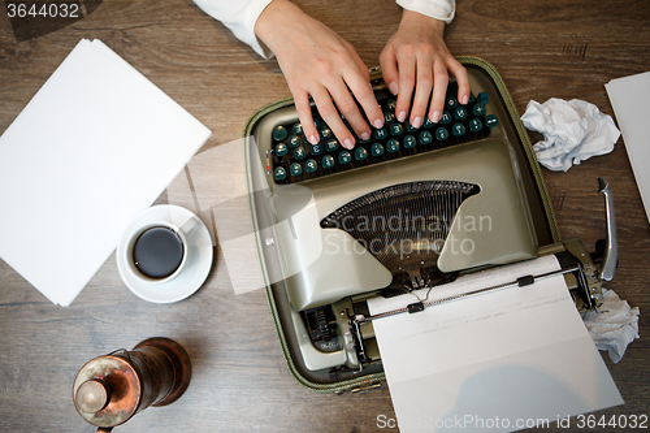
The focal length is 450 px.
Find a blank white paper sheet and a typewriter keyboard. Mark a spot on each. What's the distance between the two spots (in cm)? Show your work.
Blank white paper sheet: pixel (492, 355), depth ~ 45.1 cm
Typewriter keyboard: pixel (381, 141), depth ~ 52.5 cm
Offset across the image ~ 25.0 cm
Depth offset = 52.5 - 45.1 = 7.4 cm
Straight-line distance = sqrt(offset across the image**2 + depth offset**2) = sqrt(25.0**2 + 7.4**2) = 26.1 cm
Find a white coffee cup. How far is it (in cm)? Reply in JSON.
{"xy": [160, 254], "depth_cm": 52.2}
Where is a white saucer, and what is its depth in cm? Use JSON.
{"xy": [189, 271], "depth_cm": 55.6}
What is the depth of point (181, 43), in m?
0.62
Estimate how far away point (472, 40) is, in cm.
60.2
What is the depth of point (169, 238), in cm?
52.4
